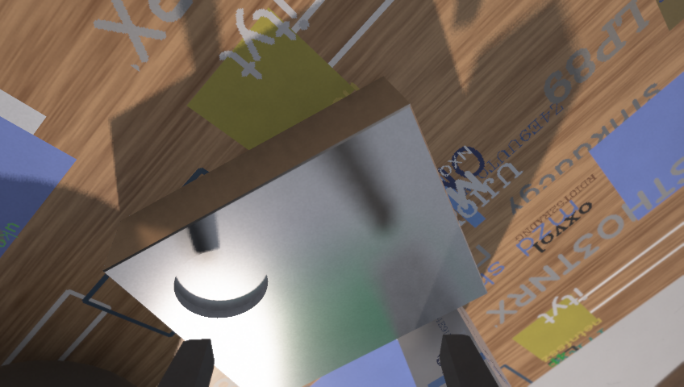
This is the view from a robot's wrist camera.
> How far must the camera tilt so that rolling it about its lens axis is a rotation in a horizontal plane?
34 deg.
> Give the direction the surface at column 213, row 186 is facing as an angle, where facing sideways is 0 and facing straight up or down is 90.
0 deg.
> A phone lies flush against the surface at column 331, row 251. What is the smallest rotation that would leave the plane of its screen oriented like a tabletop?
0 deg.
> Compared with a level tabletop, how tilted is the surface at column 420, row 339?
90 deg.
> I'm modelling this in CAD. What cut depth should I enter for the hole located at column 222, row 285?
3 mm.
